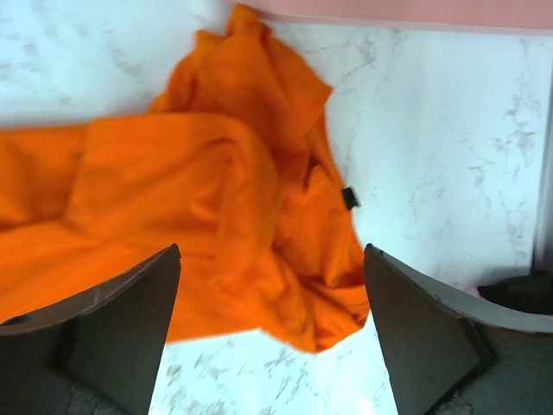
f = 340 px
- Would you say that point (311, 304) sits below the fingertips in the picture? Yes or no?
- yes
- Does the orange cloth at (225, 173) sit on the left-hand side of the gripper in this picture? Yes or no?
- yes
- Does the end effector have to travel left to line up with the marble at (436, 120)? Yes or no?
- no
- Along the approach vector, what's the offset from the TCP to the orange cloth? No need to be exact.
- 8 cm
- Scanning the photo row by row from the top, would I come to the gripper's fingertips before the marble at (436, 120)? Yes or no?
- no
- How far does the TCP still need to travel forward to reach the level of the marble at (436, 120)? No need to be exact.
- 15 cm
